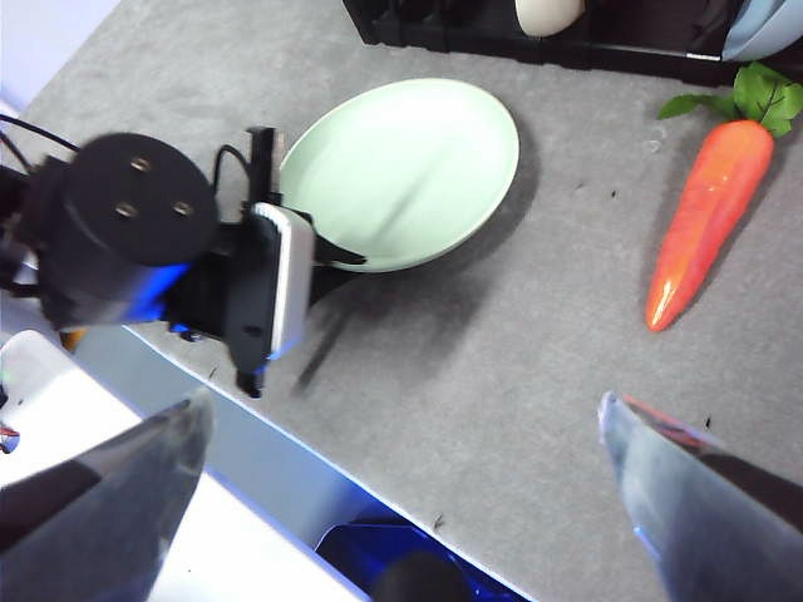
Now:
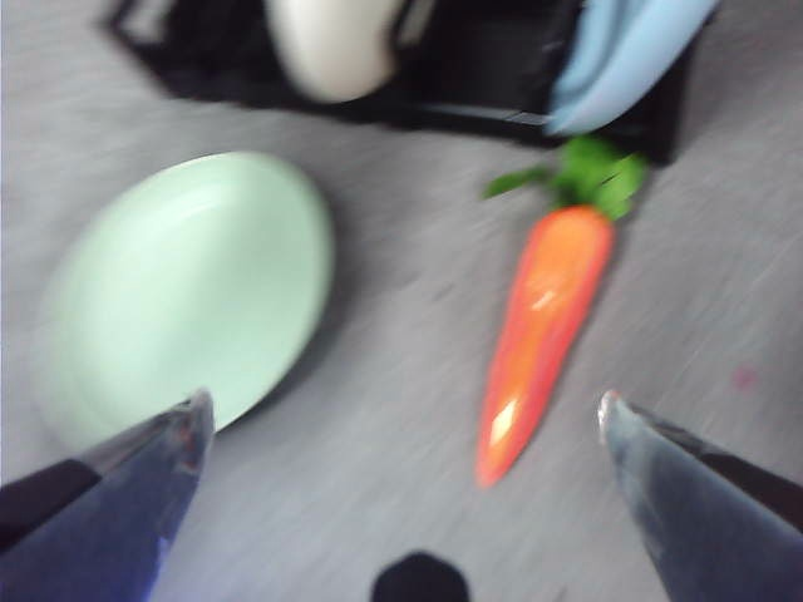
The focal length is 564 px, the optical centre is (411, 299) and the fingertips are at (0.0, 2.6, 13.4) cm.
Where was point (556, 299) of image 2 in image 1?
[722, 194]
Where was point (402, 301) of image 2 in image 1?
[574, 200]
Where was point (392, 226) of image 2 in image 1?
[568, 142]
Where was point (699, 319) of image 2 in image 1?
out of view
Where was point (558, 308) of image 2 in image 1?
[723, 202]
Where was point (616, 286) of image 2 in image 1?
[773, 195]
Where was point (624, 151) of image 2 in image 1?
[789, 80]
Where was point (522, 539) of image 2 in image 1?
[682, 374]
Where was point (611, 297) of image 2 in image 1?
[768, 203]
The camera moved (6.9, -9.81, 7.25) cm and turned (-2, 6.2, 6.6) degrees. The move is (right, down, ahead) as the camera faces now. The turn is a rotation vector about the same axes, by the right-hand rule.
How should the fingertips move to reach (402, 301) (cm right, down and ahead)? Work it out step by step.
Match in image 1: (574, 200)
Lens distortion: small
Without the rotation = (574, 200) rotated by (2, -6.2, -6.6) degrees = (497, 168)
Parallax in y = 168 - 301 = -133 px
Pixels from centre = 168 - 299 = -131 px
Depth = (focal length * move down - pixels from centre * move ahead) / parallax = (564 * (-9.81) - (-131) * 7.25) / (-133) = (-5532.84 - (-949.75)) / (-133) = -4583.09 / (-133) = 34.5 cm
Right of the camera = (x - centre x) * depth / focal length = (402 - 411) * 34.5 / 564 = -0.6 cm
Down from the camera = (y - centre y) * depth / focal length = (301 - 299) * 34.5 / 564 = 0.1 cm
From the fingertips = (right, down, depth) - fingertips = (-0.6, 0.1, 34.5) - (0.0, 2.6, 13.4) = (-0.6, -2.5, 21.1) cm
Is that point where the fingertips would close? no
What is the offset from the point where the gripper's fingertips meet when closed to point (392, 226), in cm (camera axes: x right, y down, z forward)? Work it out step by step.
Match in image 1: (568, 142)
Lens distortion: small
Without the rotation = (568, 142) rotated by (2, -6.2, -6.6) degrees = (486, 111)
Parallax in y = 111 - 226 = -115 px
Pixels from centre = 111 - 299 = -188 px
Depth = (focal length * move down - pixels from centre * move ahead) / parallax = (564 * (-9.81) - (-188) * 7.25) / (-115) = (-5532.84 - (-1363)) / (-115) = -4169.84 / (-115) = 36.3 cm
Right of the camera = (x - centre x) * depth / focal length = (392 - 411) * 36.3 / 564 = -1.2 cm
Down from the camera = (y - centre y) * depth / focal length = (226 - 299) * 36.3 / 564 = -4.7 cm
From the fingertips = (right, down, depth) - fingertips = (-1.2, -4.7, 36.3) - (0.0, 2.6, 13.4) = (-1.2, -7.3, 22.9) cm
Is that point where the fingertips would close? no
